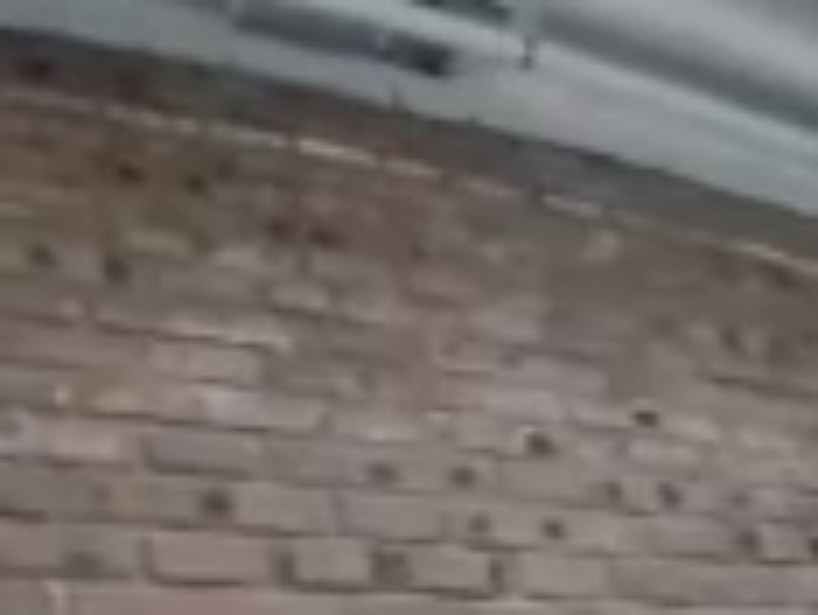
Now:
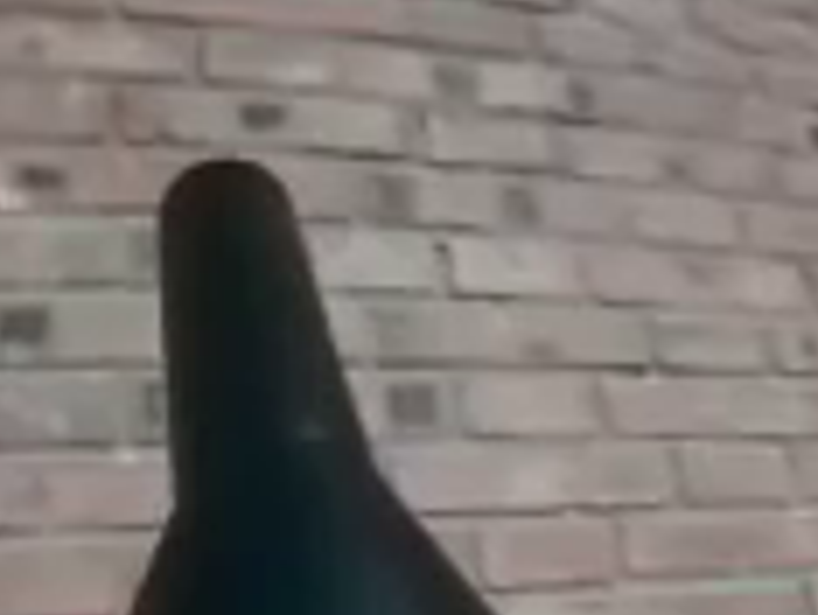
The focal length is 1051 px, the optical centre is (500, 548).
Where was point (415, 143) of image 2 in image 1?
out of view
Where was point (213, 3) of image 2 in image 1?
out of view
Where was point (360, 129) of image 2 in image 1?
out of view
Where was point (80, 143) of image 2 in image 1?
out of view
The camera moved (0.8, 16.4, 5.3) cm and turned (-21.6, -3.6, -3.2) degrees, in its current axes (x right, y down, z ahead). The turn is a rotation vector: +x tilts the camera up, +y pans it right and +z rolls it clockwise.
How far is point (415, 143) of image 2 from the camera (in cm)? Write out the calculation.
In image 1: out of view, so can't triangulate
Depth by eye ≈ 81.9 cm
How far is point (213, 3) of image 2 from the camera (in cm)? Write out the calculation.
In image 1: out of view, so can't triangulate
Depth by eye ≈ 77.7 cm
